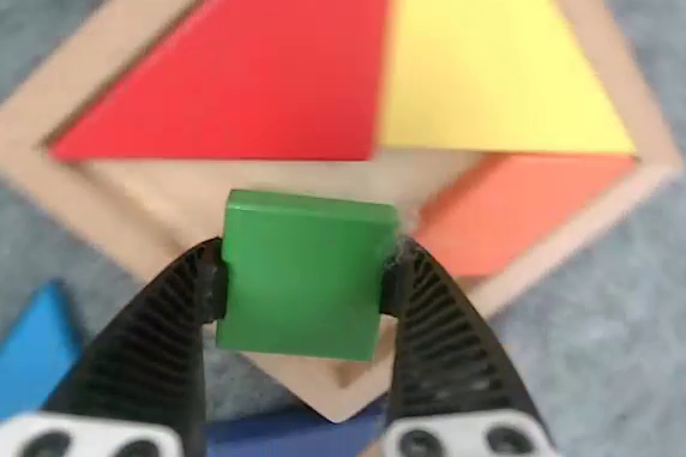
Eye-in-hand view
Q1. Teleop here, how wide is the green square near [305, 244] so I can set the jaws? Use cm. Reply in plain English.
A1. For the green square near [305, 244], the width is 3.5 cm.

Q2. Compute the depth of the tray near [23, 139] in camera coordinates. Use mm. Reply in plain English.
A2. The range from the camera to the tray near [23, 139] is 113 mm.

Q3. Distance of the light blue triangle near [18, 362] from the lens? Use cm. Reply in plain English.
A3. The depth of the light blue triangle near [18, 362] is 13.5 cm.

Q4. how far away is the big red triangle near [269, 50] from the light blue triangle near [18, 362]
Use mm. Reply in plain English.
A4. A string stretched from the light blue triangle near [18, 362] to the big red triangle near [269, 50] would measure 99 mm.

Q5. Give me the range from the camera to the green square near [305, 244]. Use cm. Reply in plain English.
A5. From the viewpoint of this photo, the green square near [305, 244] is 11.8 cm away.

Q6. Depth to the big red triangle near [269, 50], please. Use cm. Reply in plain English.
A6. The estimated depth of the big red triangle near [269, 50] from the camera is 11.5 cm.

